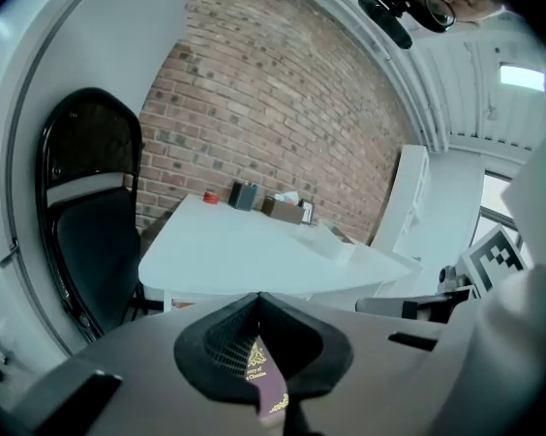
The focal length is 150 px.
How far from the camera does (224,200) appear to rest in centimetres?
71.2

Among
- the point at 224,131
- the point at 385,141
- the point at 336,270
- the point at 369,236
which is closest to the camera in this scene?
the point at 336,270

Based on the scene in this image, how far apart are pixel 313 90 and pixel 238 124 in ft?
1.771

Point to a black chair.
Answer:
(90, 222)

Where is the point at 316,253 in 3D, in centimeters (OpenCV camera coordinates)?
(12.7, 10.4, 41.8)

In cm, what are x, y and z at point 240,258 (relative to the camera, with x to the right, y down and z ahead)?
(-5.6, 7.2, 24.6)

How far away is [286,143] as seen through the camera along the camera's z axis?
2.505ft

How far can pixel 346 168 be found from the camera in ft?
3.375

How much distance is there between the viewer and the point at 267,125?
0.686 metres

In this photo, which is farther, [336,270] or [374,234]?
[374,234]

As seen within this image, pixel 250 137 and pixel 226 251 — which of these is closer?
pixel 226 251

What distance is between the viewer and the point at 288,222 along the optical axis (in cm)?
76.3

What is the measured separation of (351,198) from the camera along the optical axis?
116.1 centimetres

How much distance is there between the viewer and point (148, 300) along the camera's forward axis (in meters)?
0.620

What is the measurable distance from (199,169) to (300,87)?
743mm

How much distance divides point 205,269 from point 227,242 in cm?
11.3

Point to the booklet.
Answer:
[267,381]

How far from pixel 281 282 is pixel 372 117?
5.000 ft

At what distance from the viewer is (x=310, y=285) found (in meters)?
0.240
